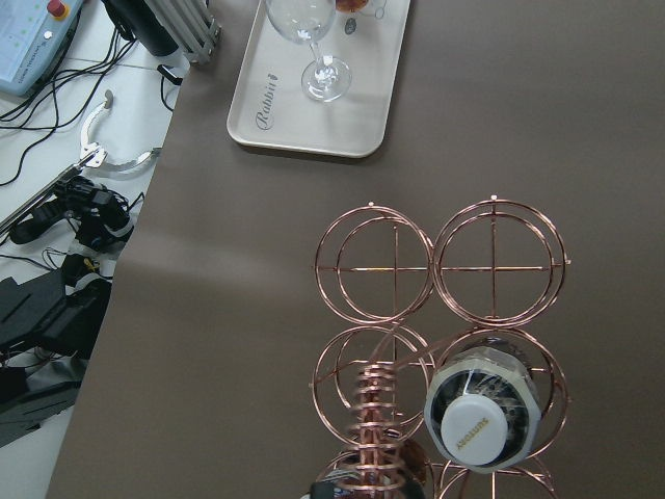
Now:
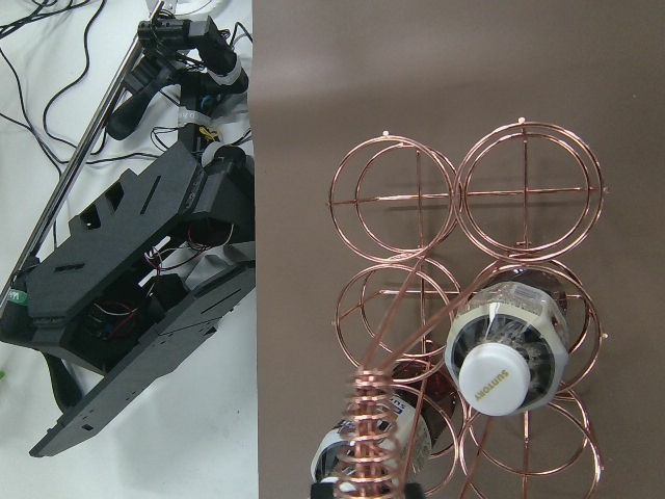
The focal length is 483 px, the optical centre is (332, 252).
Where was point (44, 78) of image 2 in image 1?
out of view
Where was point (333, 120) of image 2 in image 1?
[173, 293]
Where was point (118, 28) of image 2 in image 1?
[53, 159]
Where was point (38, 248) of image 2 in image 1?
out of view
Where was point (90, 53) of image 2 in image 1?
[23, 168]
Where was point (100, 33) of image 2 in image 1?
[36, 157]
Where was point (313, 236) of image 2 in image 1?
[131, 376]
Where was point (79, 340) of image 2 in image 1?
out of view
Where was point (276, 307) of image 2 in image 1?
[85, 425]
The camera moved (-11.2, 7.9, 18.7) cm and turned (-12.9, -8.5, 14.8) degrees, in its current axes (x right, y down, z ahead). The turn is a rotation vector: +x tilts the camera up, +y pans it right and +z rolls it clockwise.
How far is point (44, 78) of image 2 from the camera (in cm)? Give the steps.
Same point in image 1: out of view, so can't triangulate
Depth: about 74.4 cm
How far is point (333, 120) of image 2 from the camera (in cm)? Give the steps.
Same point in image 1: (173, 293)
Lens distortion: small
With the camera's turn undone = (173, 293) rotated by (12.9, 8.5, -14.8) degrees = (250, 214)
Shift in y = 214 - 120 = 94 px
Pixels from centre = 214 - 252 = -38 px
Depth = (focal length * move down - pixels from centre * move ahead) / shift = (483 * 7.9 - (-38) * 18.7) / 94 = (3815.7 - (-710.6)) / 94 = 4526.3 / 94 = 48.2 cm
